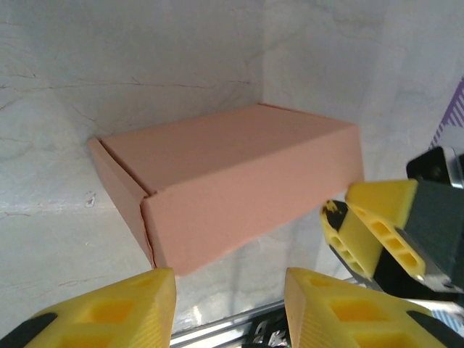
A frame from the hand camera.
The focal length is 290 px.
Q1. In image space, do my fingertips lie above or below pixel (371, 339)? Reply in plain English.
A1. The fingertips appear above pixel (371, 339) in the image.

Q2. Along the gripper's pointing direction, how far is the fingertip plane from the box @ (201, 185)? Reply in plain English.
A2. Roughly 4.3 cm.

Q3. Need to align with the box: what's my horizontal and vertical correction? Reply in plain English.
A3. 1.2 cm to the left and 1.3 cm up to line up with the box.

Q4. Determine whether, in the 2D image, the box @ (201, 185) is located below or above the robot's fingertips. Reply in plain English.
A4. The box @ (201, 185) appears above the robot's fingertips in the 2D image.

